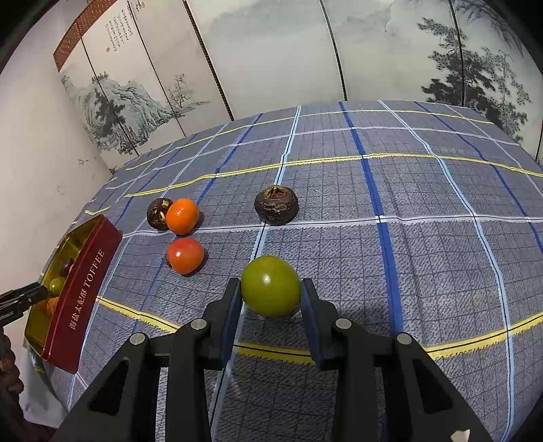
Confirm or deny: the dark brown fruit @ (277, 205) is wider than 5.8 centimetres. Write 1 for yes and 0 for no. 0
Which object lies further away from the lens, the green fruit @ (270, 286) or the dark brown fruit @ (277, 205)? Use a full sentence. Out of the green fruit @ (270, 286) and the dark brown fruit @ (277, 205), the one further from the camera is the dark brown fruit.
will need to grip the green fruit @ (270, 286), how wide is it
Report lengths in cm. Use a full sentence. The width across the green fruit @ (270, 286) works out to 3.4 centimetres.
